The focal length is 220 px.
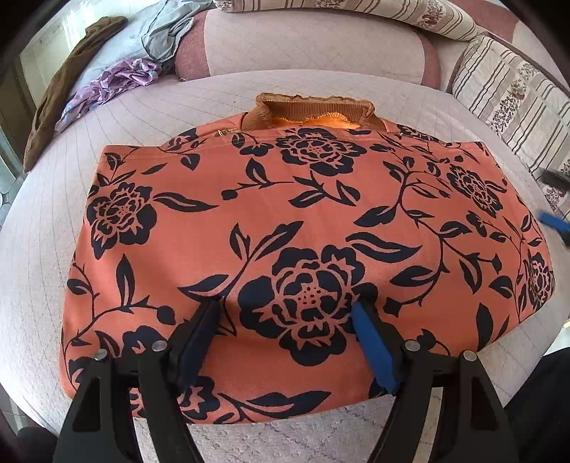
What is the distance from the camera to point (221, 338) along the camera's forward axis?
0.102m

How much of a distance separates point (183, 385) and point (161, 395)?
0.047ft

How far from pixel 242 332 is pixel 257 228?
0.062 m

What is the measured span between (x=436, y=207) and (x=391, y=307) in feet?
0.302

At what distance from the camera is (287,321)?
0.106 meters

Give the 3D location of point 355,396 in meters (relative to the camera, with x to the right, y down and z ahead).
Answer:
(0.036, 0.077, 0.087)

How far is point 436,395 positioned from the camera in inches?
3.66

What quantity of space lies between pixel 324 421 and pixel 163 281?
0.129 m

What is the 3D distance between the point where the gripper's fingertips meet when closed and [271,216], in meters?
0.053

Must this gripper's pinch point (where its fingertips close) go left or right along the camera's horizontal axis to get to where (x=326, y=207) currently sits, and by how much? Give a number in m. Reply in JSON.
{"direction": "right", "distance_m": 0.028}

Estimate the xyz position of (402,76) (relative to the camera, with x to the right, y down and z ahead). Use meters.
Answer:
(0.357, -0.506, 0.443)

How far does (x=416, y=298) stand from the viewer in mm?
107

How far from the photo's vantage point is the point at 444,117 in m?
0.319

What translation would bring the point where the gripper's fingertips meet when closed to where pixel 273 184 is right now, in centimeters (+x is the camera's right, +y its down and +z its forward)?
(-0.7, -7.8, 2.3)

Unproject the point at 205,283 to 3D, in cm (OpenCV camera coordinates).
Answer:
(-4.4, 2.2, 11.6)

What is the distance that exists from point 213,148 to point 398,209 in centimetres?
16.7

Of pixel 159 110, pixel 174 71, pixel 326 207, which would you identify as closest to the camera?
pixel 326 207

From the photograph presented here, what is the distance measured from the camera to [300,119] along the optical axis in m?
0.228

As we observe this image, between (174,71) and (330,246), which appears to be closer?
(330,246)

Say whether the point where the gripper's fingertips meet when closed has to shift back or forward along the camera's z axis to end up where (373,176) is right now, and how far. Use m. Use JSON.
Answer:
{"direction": "forward", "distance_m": 0.027}

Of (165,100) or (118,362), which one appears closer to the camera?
(118,362)

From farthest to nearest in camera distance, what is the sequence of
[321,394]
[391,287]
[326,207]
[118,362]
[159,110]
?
[159,110]
[326,207]
[391,287]
[321,394]
[118,362]

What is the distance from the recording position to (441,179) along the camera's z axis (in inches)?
6.39

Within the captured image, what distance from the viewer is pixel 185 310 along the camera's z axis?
4.29 inches

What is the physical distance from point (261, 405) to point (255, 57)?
639 mm

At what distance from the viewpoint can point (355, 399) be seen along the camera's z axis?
87 mm
